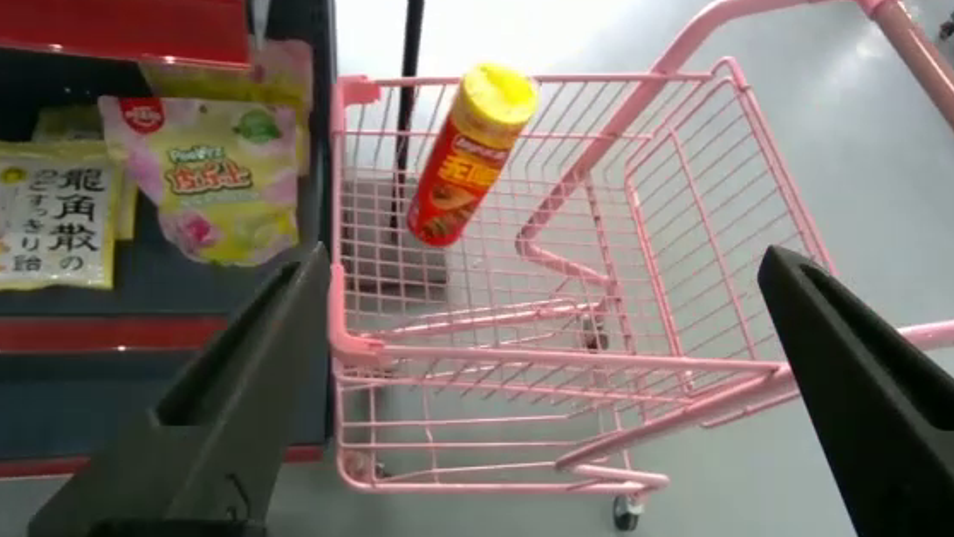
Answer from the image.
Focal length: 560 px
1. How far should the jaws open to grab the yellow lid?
2.6 inches
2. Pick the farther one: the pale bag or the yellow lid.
The pale bag
